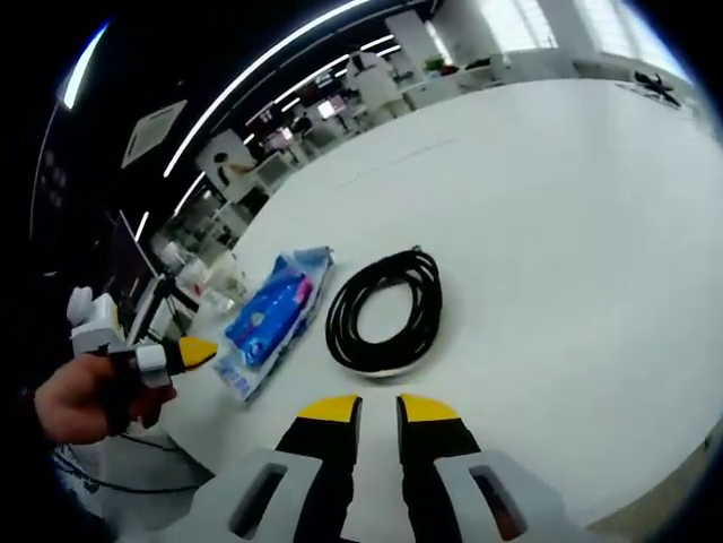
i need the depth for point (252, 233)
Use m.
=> about 0.694 m
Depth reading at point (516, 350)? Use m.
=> about 0.134 m
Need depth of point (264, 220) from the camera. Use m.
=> about 0.712 m
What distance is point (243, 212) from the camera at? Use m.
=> about 3.205 m
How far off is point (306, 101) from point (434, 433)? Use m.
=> about 3.628 m
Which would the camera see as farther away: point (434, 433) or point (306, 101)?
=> point (306, 101)
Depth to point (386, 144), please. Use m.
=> about 0.597 m
